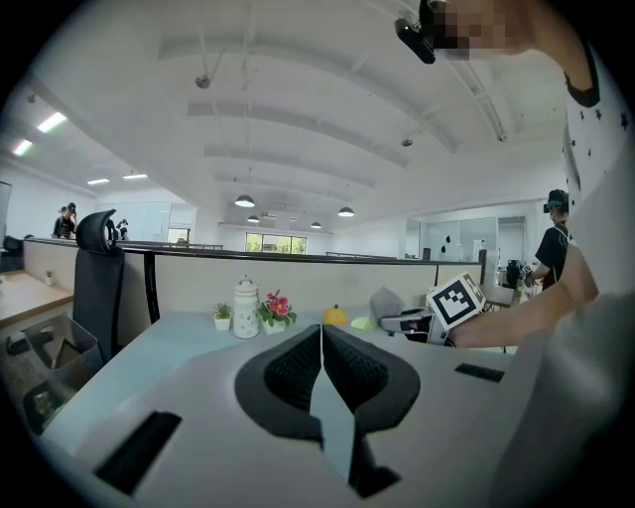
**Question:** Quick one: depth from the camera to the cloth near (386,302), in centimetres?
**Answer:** 29

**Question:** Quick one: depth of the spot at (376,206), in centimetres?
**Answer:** 502

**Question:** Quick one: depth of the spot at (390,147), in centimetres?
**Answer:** 305

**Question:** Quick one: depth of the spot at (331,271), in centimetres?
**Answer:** 70

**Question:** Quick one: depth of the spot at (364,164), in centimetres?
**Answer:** 388

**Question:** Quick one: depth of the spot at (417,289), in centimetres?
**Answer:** 95

